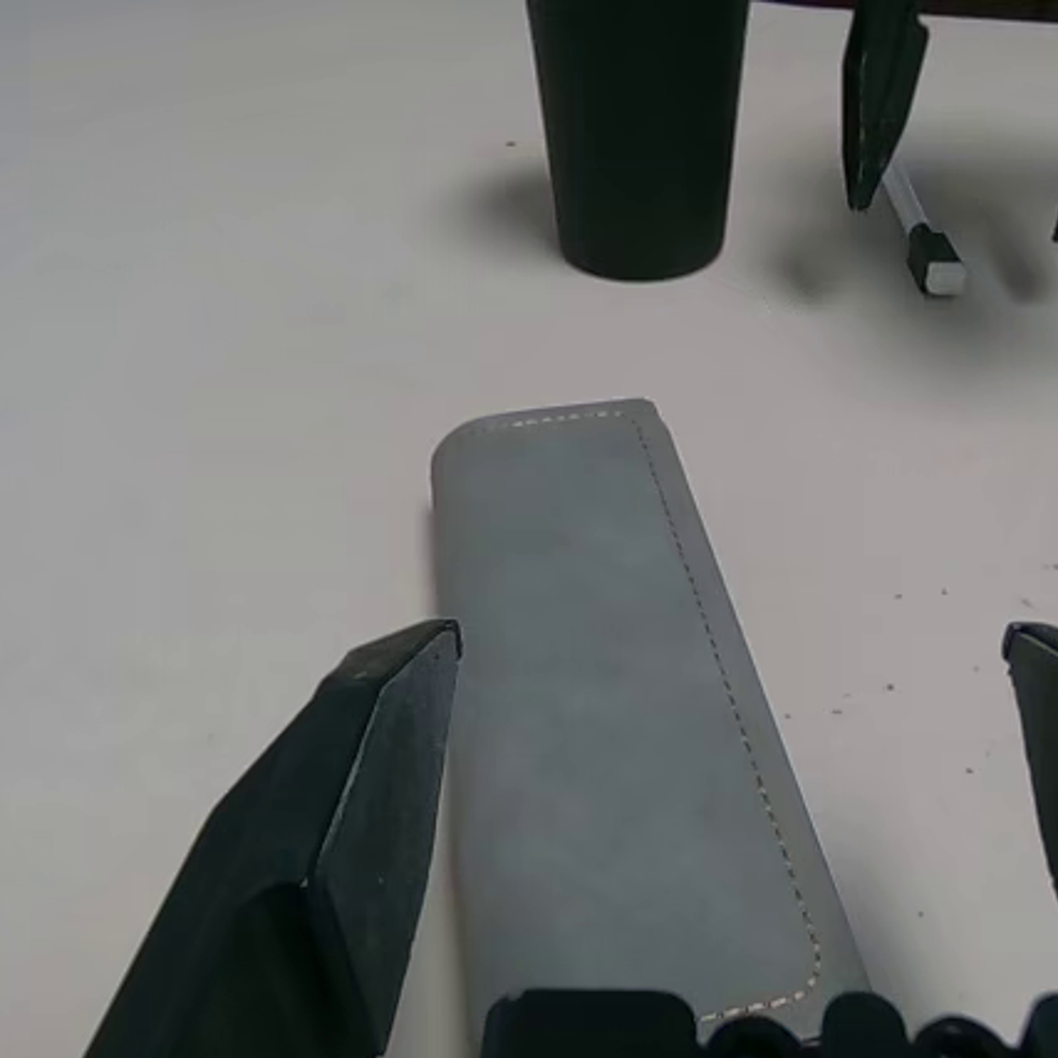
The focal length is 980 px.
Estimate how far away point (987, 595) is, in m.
0.223
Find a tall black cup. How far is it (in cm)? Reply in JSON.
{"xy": [640, 75], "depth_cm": 28.6}
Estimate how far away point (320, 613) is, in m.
0.221
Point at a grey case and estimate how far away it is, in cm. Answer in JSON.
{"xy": [633, 831], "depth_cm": 15.2}
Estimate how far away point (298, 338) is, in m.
0.311
